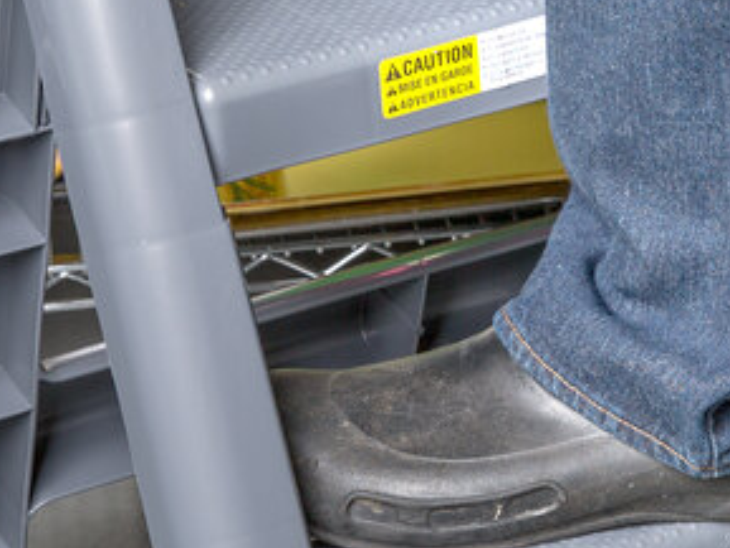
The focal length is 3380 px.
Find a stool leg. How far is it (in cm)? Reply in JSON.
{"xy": [215, 460], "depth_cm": 144.7}
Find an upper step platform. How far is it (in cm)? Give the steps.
Location: (347, 56)
Endpoints: (190, 66), (544, 46)
Size in the image = √((544 - 190)² + (66 - 46)²) = 355 px
Real size ≈ 15.7 cm
Depth = focal length · real size / size in the image = 3380 · 15.7 / 355 = 149.5 cm
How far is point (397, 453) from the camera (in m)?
1.483
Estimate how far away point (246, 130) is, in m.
1.450
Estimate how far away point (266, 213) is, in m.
2.046
